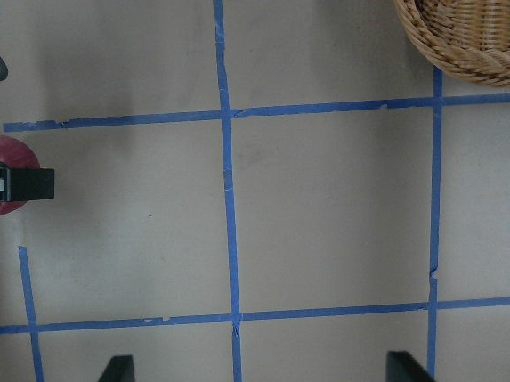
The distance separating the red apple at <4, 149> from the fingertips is 35.5 cm.
